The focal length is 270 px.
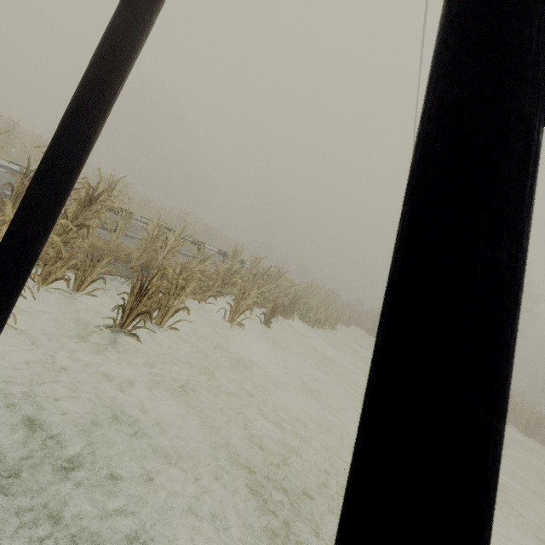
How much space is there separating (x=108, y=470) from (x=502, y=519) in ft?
28.5

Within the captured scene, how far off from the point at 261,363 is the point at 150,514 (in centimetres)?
516

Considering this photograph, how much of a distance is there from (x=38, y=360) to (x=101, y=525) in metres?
2.28

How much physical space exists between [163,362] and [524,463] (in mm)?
16712

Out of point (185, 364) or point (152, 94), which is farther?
point (152, 94)

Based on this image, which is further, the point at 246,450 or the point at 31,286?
the point at 31,286

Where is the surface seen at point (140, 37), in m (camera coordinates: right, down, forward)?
(-1.10, -1.98, 2.29)

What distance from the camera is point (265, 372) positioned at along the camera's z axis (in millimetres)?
7215

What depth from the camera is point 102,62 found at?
2.20 meters

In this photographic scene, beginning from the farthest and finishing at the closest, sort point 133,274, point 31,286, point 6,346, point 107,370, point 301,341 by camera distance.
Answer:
point 301,341, point 133,274, point 31,286, point 107,370, point 6,346

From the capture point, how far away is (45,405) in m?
3.04

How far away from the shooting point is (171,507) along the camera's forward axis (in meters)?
2.74

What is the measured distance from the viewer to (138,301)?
14.6ft

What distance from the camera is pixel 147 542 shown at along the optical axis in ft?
7.73

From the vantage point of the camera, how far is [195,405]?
442 centimetres

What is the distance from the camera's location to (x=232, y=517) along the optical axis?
298 centimetres

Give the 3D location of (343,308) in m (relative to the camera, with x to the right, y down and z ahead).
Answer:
(6.49, 3.30, 24.86)

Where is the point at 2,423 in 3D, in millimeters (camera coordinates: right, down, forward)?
(-2608, 1458, 2629)

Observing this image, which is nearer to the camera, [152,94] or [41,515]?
[41,515]

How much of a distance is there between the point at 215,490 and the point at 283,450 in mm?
1693

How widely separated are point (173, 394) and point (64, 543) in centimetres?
231

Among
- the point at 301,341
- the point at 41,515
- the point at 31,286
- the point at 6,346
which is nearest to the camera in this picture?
the point at 41,515
